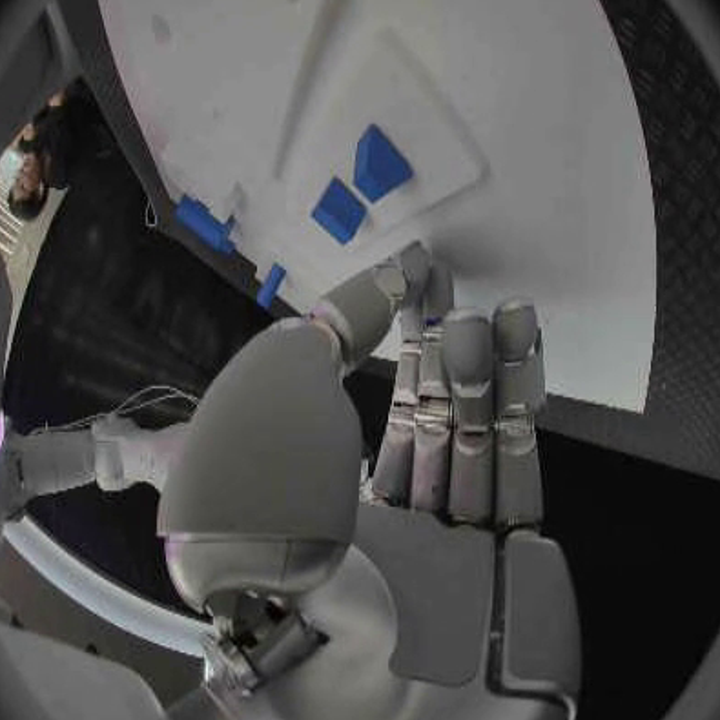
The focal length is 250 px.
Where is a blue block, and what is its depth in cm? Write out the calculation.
Position in the image: (378, 168)
Opposite edges: (357, 146), (394, 188)
Apparent size = sqrt((394 - 357)^2 + (188 - 146)^2) = 56 px
Real size ≈ 1.8 cm
Depth = focal length * real size / apparent size = 250 * 1.8 / 56 = 8.0 cm
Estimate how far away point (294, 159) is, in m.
0.118
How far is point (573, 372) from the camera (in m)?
0.130
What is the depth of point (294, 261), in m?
0.223
